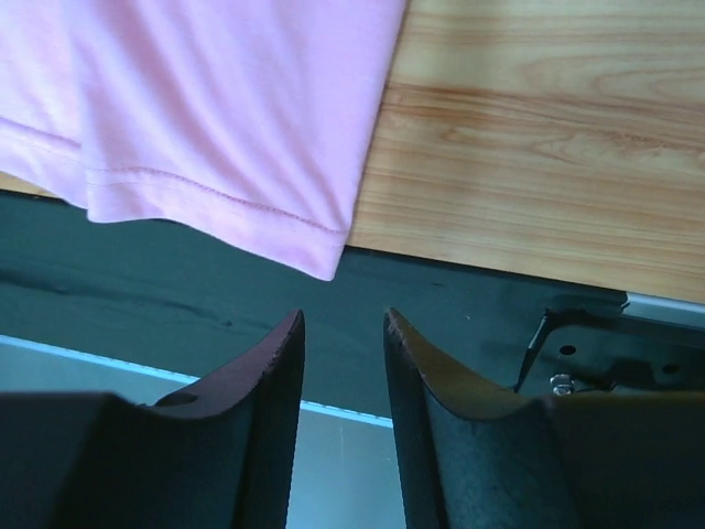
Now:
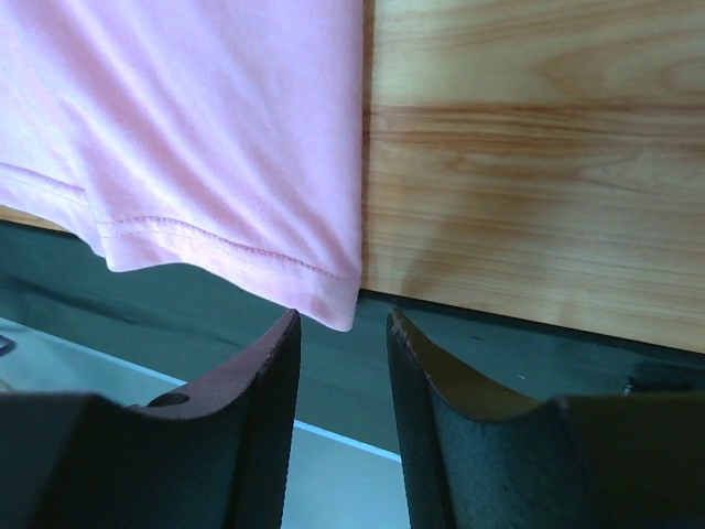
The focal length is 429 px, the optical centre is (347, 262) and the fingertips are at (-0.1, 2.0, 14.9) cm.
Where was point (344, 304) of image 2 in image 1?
[332, 255]
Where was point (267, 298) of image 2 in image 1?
[253, 251]
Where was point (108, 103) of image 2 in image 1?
[132, 48]
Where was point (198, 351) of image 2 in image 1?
[144, 320]
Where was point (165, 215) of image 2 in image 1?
[161, 168]
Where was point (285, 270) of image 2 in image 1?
[279, 224]
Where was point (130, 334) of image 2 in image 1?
[59, 307]
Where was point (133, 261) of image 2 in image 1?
[117, 213]
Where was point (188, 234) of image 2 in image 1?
[182, 188]
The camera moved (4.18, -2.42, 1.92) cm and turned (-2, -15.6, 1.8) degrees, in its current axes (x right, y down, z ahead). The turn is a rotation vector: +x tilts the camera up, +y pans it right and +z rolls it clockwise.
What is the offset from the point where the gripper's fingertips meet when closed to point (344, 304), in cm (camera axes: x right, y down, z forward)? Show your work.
Same point in image 1: (332, 255)
Lens distortion: small
Without the rotation = (332, 255) rotated by (2, 15.6, -1.8) degrees = (450, 238)
Shift in x = 450 - 344 = 106 px
Pixels from centre = 450 - 347 = 103 px
Depth = (focal length * move right - pixels from centre * move ahead) / shift = (429 * 4.18 - 103 * 1.92) / 106 = (1793.22 - 197.76) / 106 = 1595.46 / 106 = 15.1 cm
Right of the camera = (x - centre x) * depth / focal length = (344 - 347) * 15.1 / 429 = -0.1 cm
Down from the camera = (y - centre y) * depth / focal length = (304 - 262) * 15.1 / 429 = 1.5 cm
From the fingertips = (right, down, depth) - fingertips = (-0.1, 1.5, 15.1) - (-0.1, 2.0, 14.9) = (0.0, -0.5, 0.2) cm
If I closed now, would that point be between the fingertips? yes
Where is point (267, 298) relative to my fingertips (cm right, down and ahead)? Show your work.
Same point in image 1: (253, 251)
Lens distortion: small
Without the rotation = (253, 251) rotated by (2, 15.6, -1.8) degrees = (371, 237)
Shift in x = 371 - 267 = 104 px
Pixels from centre = 371 - 347 = 24 px
Depth = (focal length * move right - pixels from centre * move ahead) / shift = (429 * 4.18 - 24 * 1.92) / 104 = (1793.22 - 46.08) / 104 = 1747.14 / 104 = 16.8 cm
Right of the camera = (x - centre x) * depth / focal length = (267 - 347) * 16.8 / 429 = -3.1 cm
Down from the camera = (y - centre y) * depth / focal length = (298 - 262) * 16.8 / 429 = 1.4 cm
From the fingertips = (right, down, depth) - fingertips = (-3.1, 1.4, 16.8) - (-0.1, 2.0, 14.9) = (-3.0, -0.6, 1.9) cm
If I closed now, would that point be between the fingertips? no
